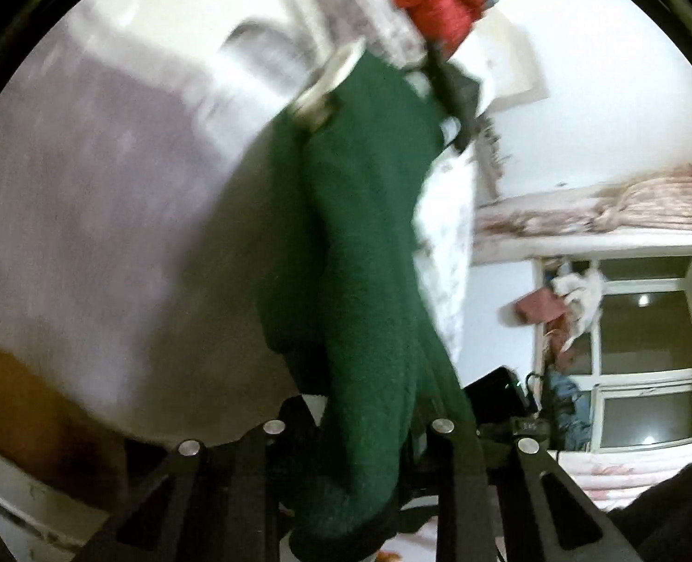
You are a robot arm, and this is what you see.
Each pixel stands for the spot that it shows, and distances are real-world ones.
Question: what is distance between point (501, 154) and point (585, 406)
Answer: Approx. 170 centimetres.

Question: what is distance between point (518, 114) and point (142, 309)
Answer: Approx. 205 centimetres.

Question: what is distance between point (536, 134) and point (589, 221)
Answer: Approx. 72 centimetres.

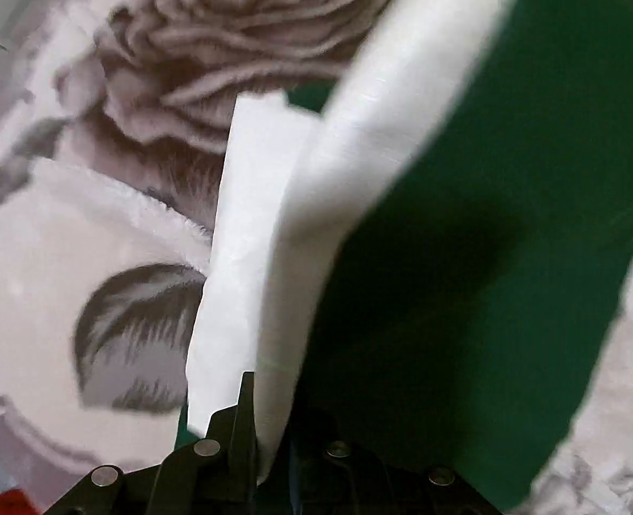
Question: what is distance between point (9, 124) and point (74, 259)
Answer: Approx. 36 centimetres.

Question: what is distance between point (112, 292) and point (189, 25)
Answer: Approx. 32 centimetres.

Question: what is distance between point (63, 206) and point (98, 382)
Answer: Approx. 21 centimetres.

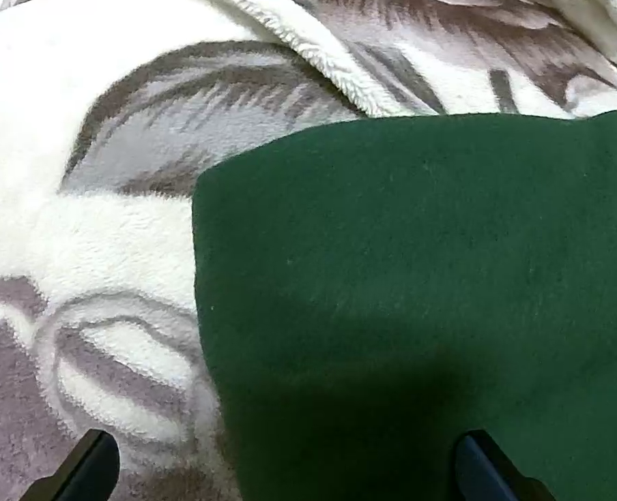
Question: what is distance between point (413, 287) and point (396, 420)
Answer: Approx. 4 centimetres.

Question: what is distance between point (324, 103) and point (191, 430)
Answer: Approx. 20 centimetres.

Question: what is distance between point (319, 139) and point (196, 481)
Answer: Approx. 16 centimetres.

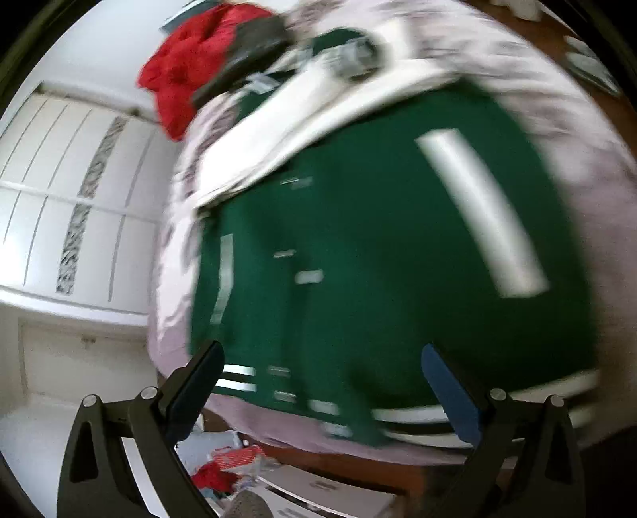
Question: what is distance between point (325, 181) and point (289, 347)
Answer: Approx. 17 centimetres.

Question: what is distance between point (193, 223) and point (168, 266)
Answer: Approx. 20 centimetres.

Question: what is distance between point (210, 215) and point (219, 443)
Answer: Approx. 128 centimetres.

